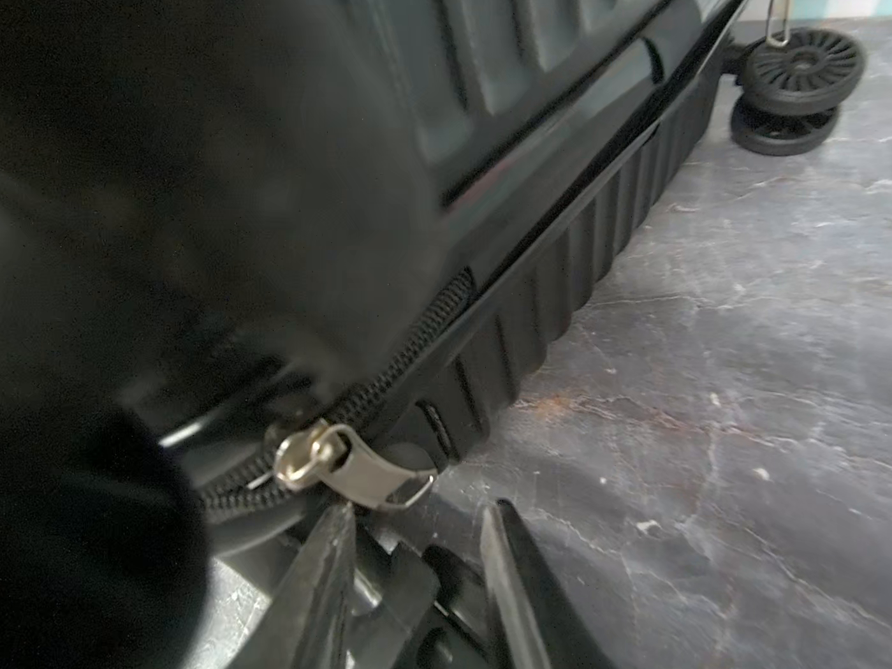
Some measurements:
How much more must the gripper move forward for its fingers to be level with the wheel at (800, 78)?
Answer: about 21.0 cm
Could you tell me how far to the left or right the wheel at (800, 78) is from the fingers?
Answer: right: 21.5 cm
